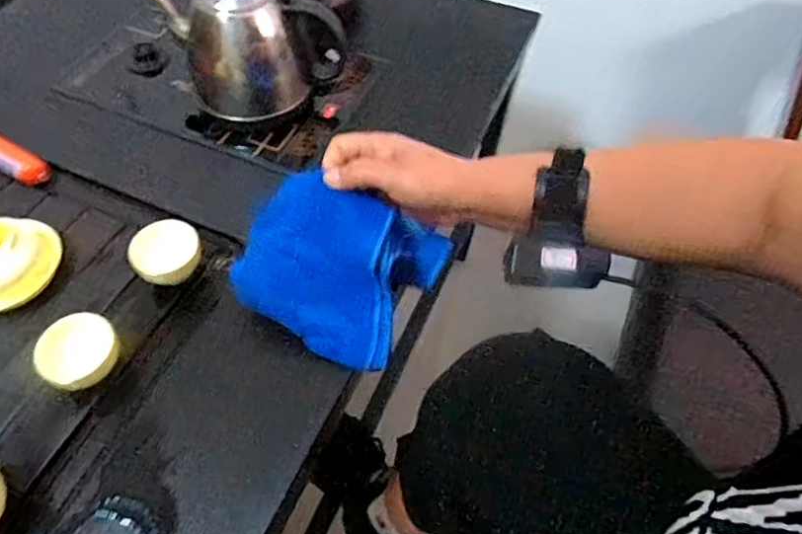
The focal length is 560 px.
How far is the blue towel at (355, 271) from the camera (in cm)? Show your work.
Edge pixels: (268, 199), (433, 289)
True size ≈ 15.8 cm
Size in the image = √((433 − 268)² + (289 − 199)²) = 188 px
Depth = focal length × true size / size in the image = 560 × 15.8 / 188 = 47.1 cm
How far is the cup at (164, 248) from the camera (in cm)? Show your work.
Edge pixels: (126, 252), (202, 252)
True size ≈ 7.0 cm
Size in the image = 202 − 126 = 76 px
Depth = focal length × true size / size in the image = 560 × 7.0 / 76 = 51.6 cm
